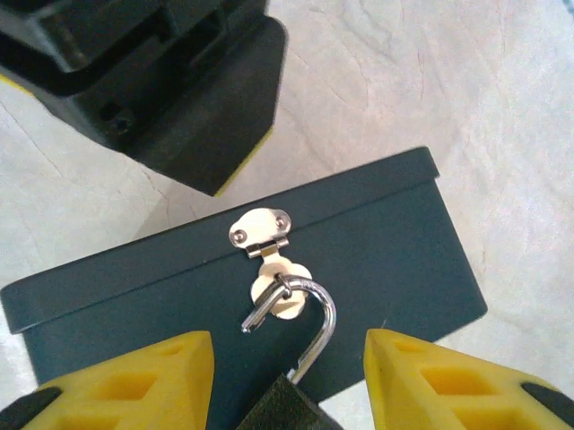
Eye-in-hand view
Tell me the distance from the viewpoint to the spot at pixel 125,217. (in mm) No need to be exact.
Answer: 240 millimeters.
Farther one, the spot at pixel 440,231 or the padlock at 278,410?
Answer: The spot at pixel 440,231.
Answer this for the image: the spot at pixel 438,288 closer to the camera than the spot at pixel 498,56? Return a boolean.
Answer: True
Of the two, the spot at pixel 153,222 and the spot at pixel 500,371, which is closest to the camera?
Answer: The spot at pixel 500,371.
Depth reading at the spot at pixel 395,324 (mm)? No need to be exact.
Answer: 135 millimeters.
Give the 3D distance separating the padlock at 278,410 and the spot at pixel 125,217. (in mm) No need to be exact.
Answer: 179 millimeters.
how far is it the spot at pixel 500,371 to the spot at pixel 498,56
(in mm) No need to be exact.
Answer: 375 millimeters.
